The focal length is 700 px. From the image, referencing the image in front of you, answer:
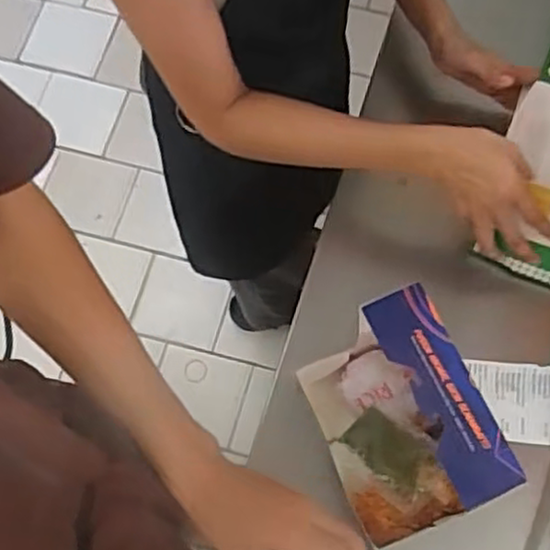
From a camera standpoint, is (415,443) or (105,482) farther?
(415,443)

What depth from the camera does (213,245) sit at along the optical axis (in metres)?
1.040

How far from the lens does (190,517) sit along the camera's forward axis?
49.8 cm

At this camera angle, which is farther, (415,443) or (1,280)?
(415,443)

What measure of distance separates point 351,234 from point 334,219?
0.027m

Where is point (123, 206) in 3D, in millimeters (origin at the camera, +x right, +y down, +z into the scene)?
(-342, -144, 1691)

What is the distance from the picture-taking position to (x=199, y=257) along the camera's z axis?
1.060 metres

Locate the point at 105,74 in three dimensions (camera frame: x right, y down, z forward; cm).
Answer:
(-39.4, -45.5, 179.7)

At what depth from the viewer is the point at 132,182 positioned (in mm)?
1693

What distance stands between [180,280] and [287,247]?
24.87 inches

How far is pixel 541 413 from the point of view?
0.649m

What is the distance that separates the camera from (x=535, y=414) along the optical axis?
65.0 cm

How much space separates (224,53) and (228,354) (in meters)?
0.946

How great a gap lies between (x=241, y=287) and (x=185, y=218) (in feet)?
1.411

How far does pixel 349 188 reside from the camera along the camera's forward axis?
0.800m

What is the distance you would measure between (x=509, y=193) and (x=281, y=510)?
1.096 ft

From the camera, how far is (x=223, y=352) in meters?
1.535

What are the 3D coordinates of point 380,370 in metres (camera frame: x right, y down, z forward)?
(0.099, 0.090, 0.641)

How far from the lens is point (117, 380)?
0.497m

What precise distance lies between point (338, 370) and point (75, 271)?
0.267 m
